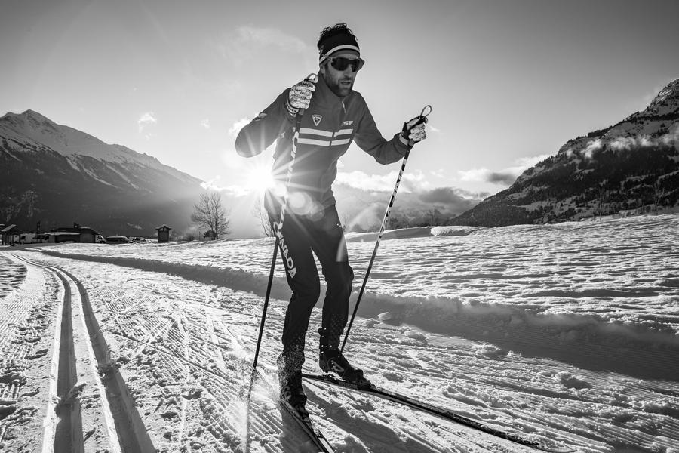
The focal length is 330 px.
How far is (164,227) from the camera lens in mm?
56094

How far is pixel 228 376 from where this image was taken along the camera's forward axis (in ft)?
8.29

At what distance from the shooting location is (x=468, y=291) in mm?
5062

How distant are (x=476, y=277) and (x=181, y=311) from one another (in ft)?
16.8

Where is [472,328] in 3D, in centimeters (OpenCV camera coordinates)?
(161, 123, 395)

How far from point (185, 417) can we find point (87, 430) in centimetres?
48

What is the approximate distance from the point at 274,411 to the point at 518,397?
170cm

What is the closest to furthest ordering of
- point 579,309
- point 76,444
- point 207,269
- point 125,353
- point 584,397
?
1. point 76,444
2. point 584,397
3. point 125,353
4. point 579,309
5. point 207,269

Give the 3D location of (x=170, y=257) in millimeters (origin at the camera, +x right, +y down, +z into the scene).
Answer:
(-8497, 1533, 16344)

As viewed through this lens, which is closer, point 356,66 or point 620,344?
point 356,66

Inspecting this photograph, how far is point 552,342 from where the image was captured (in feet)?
11.0

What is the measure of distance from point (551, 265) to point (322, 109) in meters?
6.33

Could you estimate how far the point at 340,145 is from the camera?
2732mm

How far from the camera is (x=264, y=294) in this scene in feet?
21.4

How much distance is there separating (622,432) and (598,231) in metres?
14.8

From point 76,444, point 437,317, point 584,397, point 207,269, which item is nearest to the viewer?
point 76,444

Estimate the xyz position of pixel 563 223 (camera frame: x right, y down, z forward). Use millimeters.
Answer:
(12949, -153, 18859)

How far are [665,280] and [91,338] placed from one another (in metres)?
7.34

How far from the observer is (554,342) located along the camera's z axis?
3361mm

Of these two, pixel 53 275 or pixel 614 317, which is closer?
pixel 614 317

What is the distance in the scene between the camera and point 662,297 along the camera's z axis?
3.88 m

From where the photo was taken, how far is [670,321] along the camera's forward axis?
10.3ft

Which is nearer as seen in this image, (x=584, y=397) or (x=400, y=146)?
(x=584, y=397)
